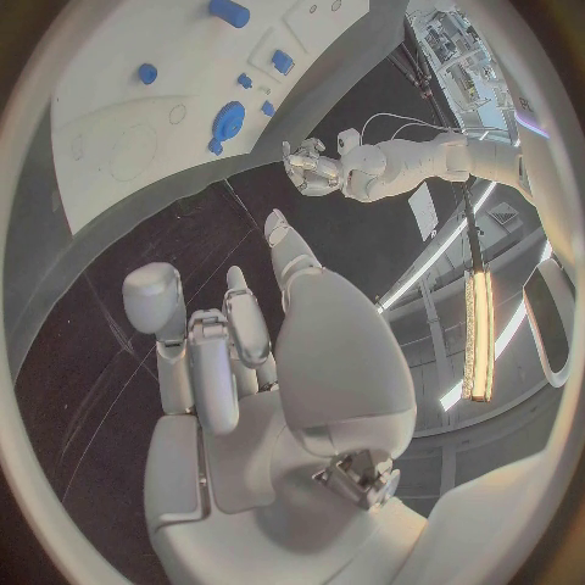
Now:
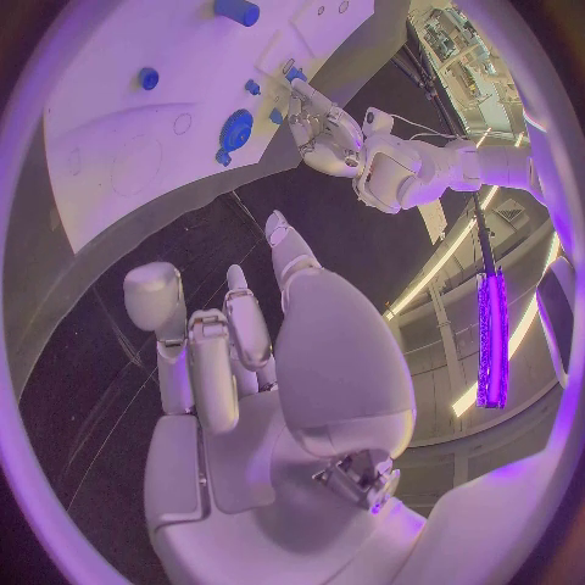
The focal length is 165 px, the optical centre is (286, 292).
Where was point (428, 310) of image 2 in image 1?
[418, 306]
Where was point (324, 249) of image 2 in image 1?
[315, 241]
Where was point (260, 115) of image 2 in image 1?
[252, 107]
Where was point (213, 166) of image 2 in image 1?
[206, 155]
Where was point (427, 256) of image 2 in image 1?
[417, 252]
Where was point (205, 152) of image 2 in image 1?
[198, 142]
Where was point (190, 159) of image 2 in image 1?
[184, 147]
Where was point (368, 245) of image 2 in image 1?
[359, 239]
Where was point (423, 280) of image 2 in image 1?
[414, 277]
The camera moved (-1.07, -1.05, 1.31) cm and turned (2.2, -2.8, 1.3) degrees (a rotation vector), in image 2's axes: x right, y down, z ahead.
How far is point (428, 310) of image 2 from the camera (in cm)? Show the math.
Match in image 1: (418, 306)
Lens distortion: too large to triangulate
Estimated depth ~ 212.7 cm
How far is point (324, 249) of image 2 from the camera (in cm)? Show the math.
Match in image 1: (315, 241)
Lens distortion: too large to triangulate
Estimated depth ~ 101.7 cm
